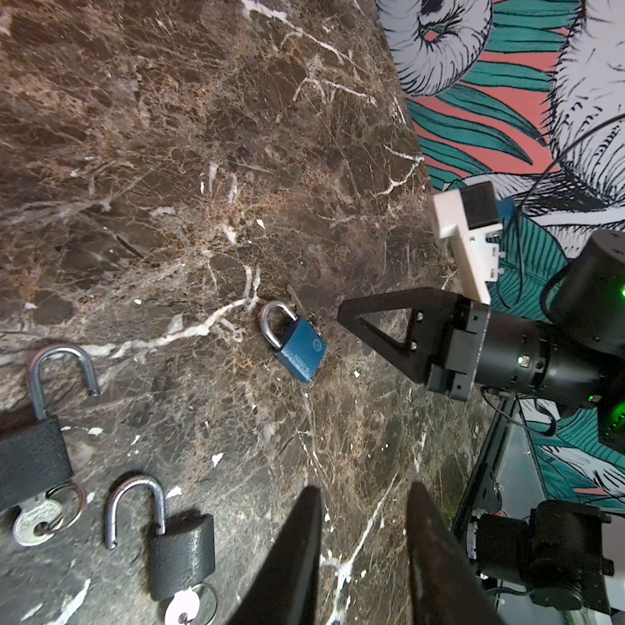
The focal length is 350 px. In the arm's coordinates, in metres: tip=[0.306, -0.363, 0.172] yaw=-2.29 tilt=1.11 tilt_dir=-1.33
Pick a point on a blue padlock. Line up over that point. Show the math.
Blue padlock: at (300, 352)
Going straight down, the gripper lands at: (137, 474)
Gap right in the image ~ 0.096 m
Gap up in the image ~ 0.076 m
Image right, in the arm's axes = (cos(yaw), sin(yaw)) = (cos(-2.29), sin(-2.29)) = (-0.659, -0.752)
Image up, in the arm's axes = (-sin(yaw), cos(yaw)) = (0.752, -0.659)
Move = gap right * image right + gap up * image up = 0.096 * (-0.659, -0.752) + 0.076 * (0.752, -0.659) = (-0.006, -0.122) m
Target = tip + move = (0.306, -0.363) + (-0.006, -0.122) = (0.300, -0.485) m
Length of the move = sqrt((-0.006)**2 + (-0.122)**2) = 0.122 m
Lined up already (within 0.02 m)? 0.122 >= 0.02, so no
